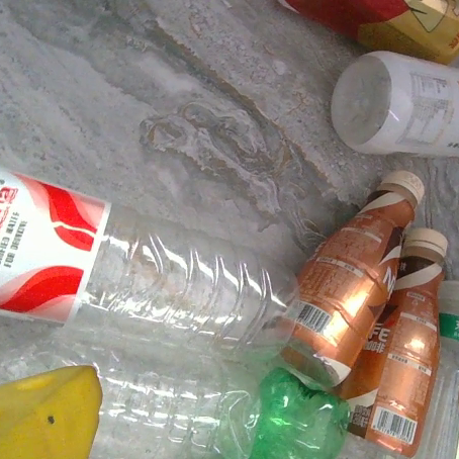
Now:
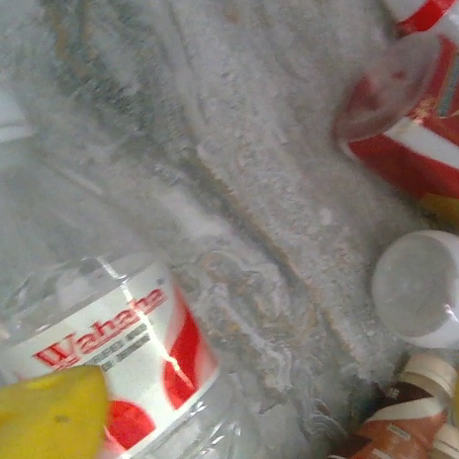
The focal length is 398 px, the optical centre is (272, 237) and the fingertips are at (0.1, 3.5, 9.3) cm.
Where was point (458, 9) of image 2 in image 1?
out of view
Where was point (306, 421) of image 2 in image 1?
[300, 237]
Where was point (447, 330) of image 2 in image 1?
[390, 126]
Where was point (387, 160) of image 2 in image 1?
out of view
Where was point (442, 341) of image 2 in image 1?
[390, 137]
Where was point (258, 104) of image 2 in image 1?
out of view
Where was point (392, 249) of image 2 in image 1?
[341, 79]
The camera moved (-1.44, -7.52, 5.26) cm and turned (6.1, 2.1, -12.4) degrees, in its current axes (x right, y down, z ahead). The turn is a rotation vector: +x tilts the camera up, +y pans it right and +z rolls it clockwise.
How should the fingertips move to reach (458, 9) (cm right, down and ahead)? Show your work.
Same point in image 1: out of view, so can't triangulate
Depth by eye ≈ 23.2 cm
Right of the camera ≈ 11.0 cm
Down from the camera ≈ -13.5 cm
From the fingertips = (right, down, depth) − fingertips = (11.0, -13.5, 23.2) − (0.1, 3.5, 9.3) = (10.9, -17.0, 13.9) cm
If I closed now, would that point be between the fingertips? no
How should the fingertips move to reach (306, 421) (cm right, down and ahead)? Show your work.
Same point in image 1: (300, 237)
Lens distortion: small
With the camera's turn undone = (300, 237) rotated by (-6.1, -2.1, 12.4) degrees = (280, 284)
Shift in y = 284 − 421 = -137 px
Pixels from centre = 284 − 237 = 47 px
Depth = (focal length × move down − pixels from centre × move ahead) / shift = (398 × (-7.52) − 47 × 5.26) / (-137) = (-2992.96 − 247.22) / (-137) = -3240.18 / (-137) = 23.7 cm
Right of the camera = (x − centre x) × depth / focal length = (306 − 272) × 23.7 / 398 = 2.0 cm
Down from the camera = (y − centre y) × depth / focal length = (421 − 237) × 23.7 / 398 = 11.0 cm
From the fingertips = (right, down, depth) − fingertips = (2.0, 11.0, 23.7) − (0.1, 3.5, 9.3) = (1.9, 7.5, 14.4) cm
If I closed now, would that point be between the fingertips? no
